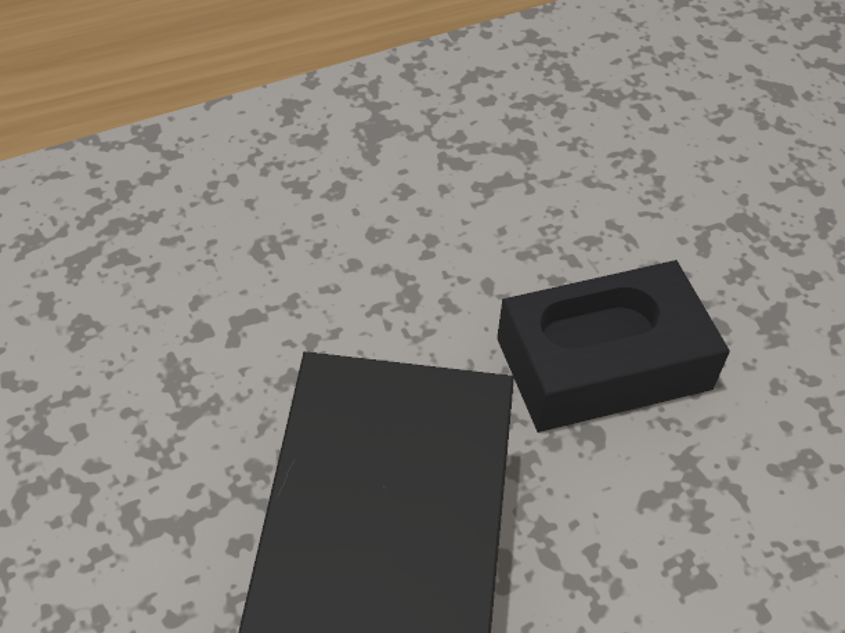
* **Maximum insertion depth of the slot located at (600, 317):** 1.0 cm
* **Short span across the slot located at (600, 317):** 2.0 cm
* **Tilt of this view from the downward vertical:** 38 degrees
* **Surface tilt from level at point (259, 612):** 0 degrees
